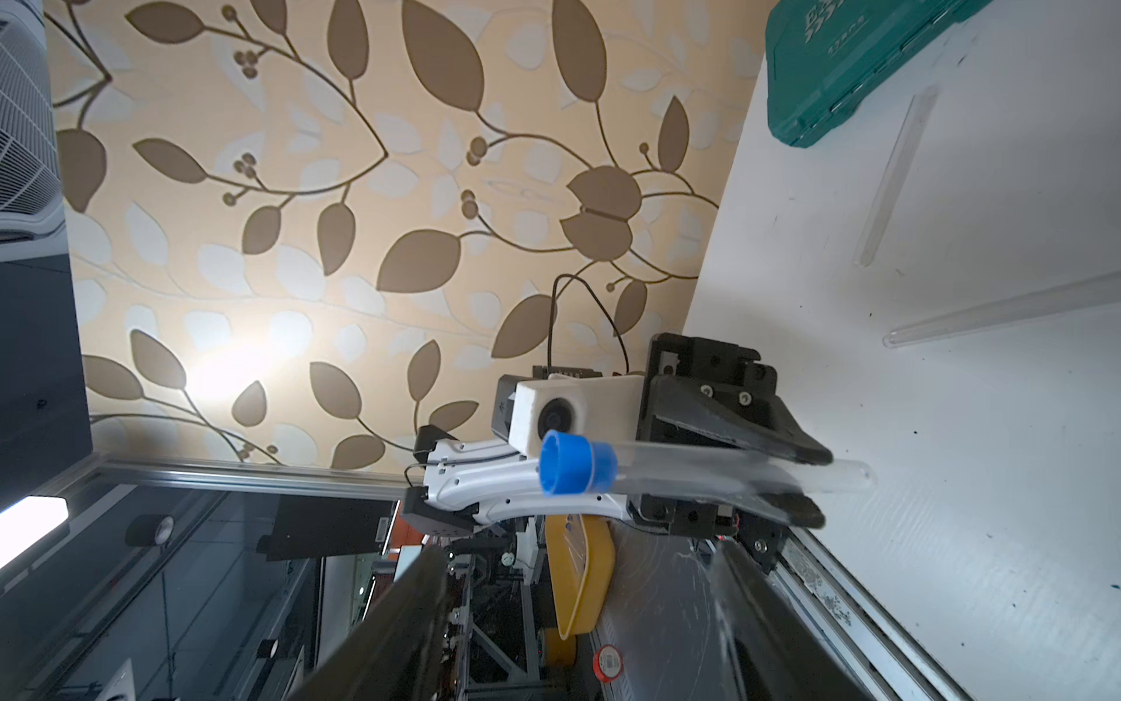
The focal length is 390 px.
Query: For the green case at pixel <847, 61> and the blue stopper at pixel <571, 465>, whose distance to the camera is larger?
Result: The green case
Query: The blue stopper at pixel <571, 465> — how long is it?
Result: Approx. 24mm
